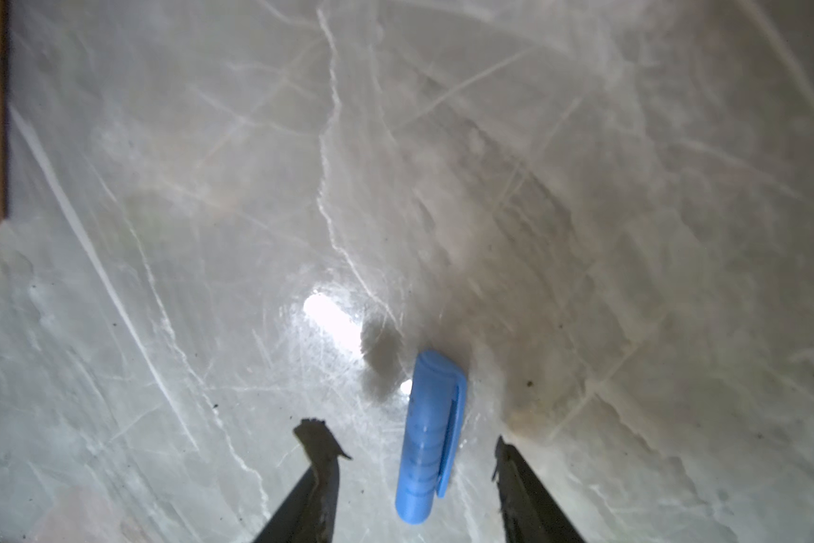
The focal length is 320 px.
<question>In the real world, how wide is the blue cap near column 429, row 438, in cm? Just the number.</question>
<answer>1.9</answer>
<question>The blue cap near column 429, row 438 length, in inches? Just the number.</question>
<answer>2.3</answer>
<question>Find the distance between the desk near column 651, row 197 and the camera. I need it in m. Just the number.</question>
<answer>0.079</answer>
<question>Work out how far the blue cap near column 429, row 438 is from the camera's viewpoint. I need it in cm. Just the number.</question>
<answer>9.9</answer>
